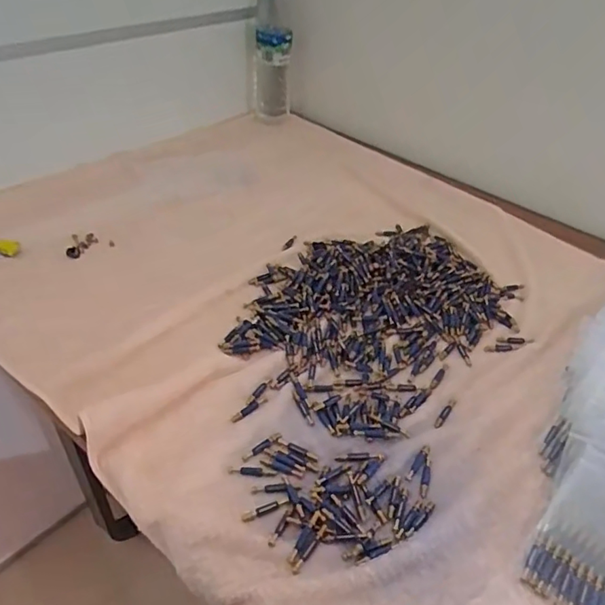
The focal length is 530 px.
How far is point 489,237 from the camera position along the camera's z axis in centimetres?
74.8

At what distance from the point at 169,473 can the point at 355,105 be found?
795mm

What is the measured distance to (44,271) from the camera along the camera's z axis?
2.126 feet

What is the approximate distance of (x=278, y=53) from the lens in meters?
0.969

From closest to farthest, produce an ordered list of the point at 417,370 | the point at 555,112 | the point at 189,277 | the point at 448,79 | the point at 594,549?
the point at 594,549 → the point at 417,370 → the point at 189,277 → the point at 448,79 → the point at 555,112

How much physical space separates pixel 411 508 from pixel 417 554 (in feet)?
0.132

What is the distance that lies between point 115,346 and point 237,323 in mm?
125

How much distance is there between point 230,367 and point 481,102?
0.781 meters

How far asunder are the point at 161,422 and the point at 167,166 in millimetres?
526

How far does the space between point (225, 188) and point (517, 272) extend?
44.0 centimetres

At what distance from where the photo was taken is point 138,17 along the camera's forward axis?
33.23 inches

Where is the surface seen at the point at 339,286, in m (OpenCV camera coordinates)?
(0.045, -0.018, 0.627)

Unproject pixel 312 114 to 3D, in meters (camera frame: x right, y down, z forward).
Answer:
(0.022, -0.360, 1.056)

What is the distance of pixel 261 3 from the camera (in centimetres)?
97.0

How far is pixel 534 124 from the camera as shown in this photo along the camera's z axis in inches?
42.55

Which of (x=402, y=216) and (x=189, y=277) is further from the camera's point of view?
(x=402, y=216)

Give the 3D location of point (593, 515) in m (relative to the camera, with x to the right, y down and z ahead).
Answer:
(0.226, 0.166, 0.387)

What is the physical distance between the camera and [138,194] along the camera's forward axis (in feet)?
2.682

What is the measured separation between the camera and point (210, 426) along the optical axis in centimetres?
47.3

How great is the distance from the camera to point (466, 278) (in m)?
0.656

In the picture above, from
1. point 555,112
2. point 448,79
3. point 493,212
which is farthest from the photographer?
point 555,112

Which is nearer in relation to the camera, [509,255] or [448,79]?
[509,255]

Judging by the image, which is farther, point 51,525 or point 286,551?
point 51,525
